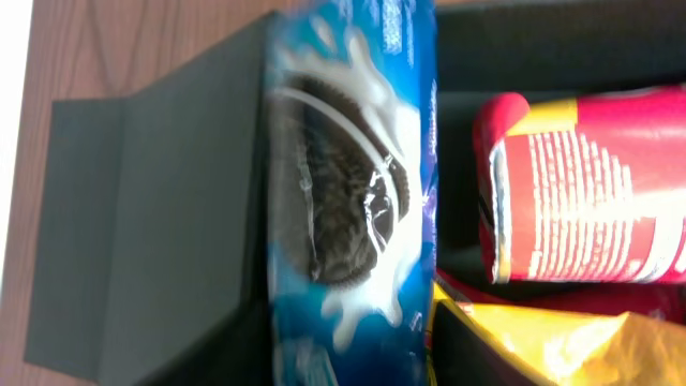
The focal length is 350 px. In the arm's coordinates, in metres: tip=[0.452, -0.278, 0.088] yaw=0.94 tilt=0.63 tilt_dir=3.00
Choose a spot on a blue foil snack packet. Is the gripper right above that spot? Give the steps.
Blue foil snack packet: pixel (351, 101)
Where the gripper would land: (341, 316)
Error right in the image ≈ 0.009 m
Error up in the image ≈ 0.051 m
Image right, in the arm's axes = (cos(yaw), sin(yaw)) = (cos(0.94), sin(0.94)) = (0.590, 0.808)
Image up, in the arm's axes = (-sin(yaw), cos(yaw)) = (-0.808, 0.590)
Move = error right × image right + error up × image up = 0.009 × (0.590, 0.808) + 0.051 × (-0.808, 0.590) = (-0.036, 0.037) m
New position = tip + move = (0.452, -0.278) + (-0.036, 0.037) = (0.416, -0.241) m
Length of the move = √((-0.036)² + 0.037²) = 0.052 m
Lined up (within 0.02 m)? 0.052 ≥ 0.02, so no
